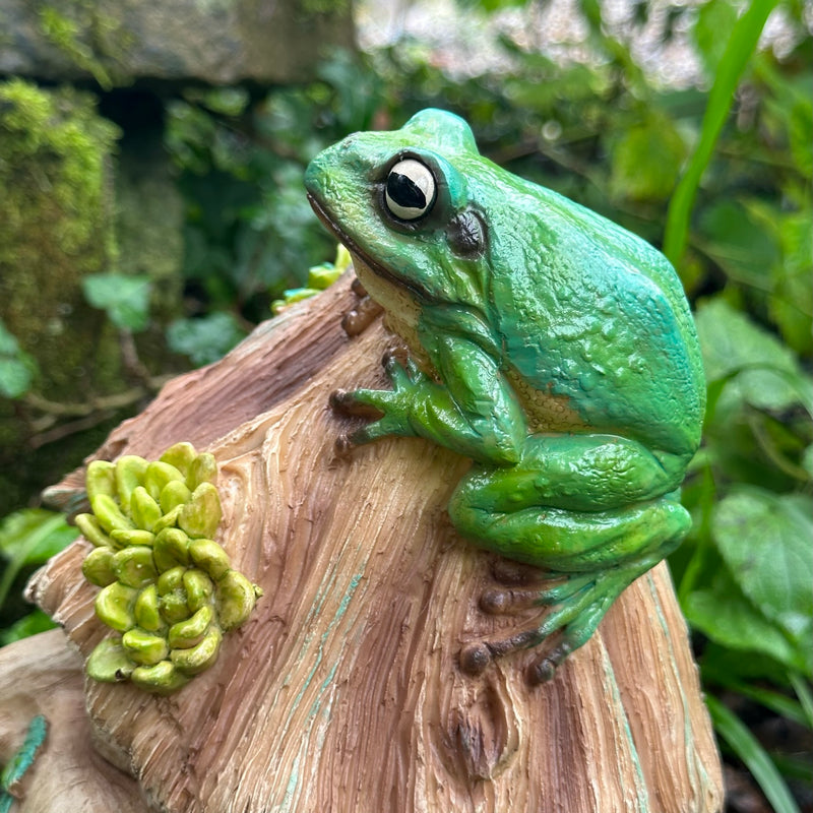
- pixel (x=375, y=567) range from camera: 25.0 cm
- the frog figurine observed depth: 24.3 cm
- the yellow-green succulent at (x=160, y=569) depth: 24.0 cm
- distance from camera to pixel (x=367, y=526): 25.1 cm
